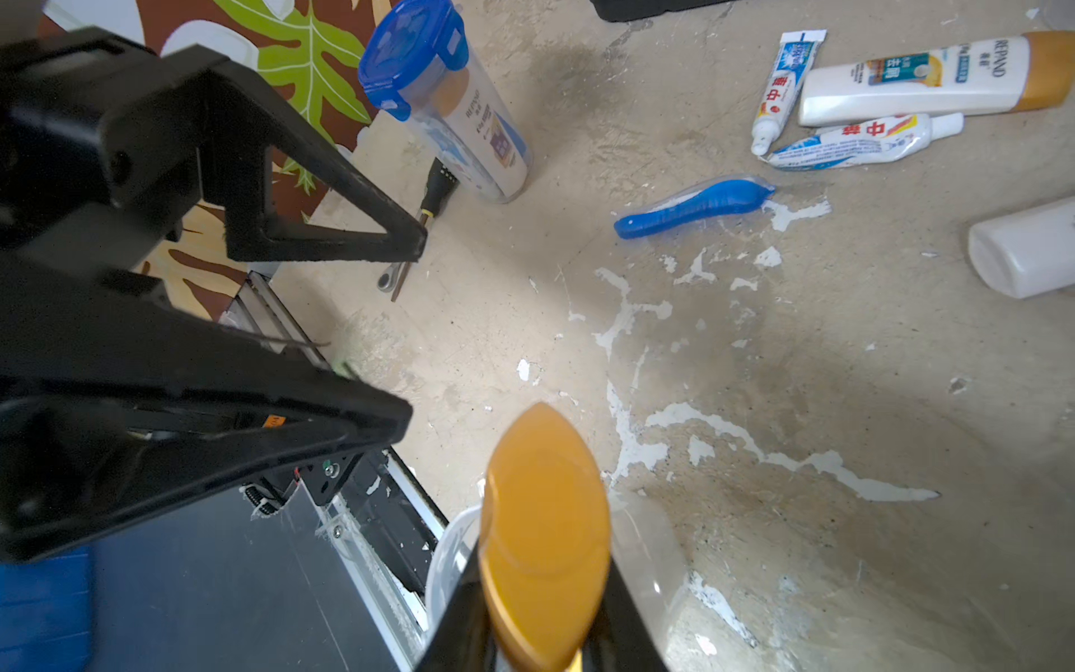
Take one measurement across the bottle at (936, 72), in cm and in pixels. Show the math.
Real size ~ 3.6 cm
Edge pixels: (934, 50), (941, 113)
Size in the image = sqrt((941 - 934)**2 + (113 - 50)**2) = 63 px
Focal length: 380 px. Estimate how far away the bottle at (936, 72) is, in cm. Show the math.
Depth = focal length * real size / size in the image = 380 * 3.6 / 63 = 21.7 cm
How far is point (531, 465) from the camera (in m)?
0.08
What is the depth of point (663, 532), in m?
0.23
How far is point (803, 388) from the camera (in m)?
0.22
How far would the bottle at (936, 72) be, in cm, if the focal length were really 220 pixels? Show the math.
Depth = focal length * real size / size in the image = 220 * 3.6 / 63 = 12.6 cm
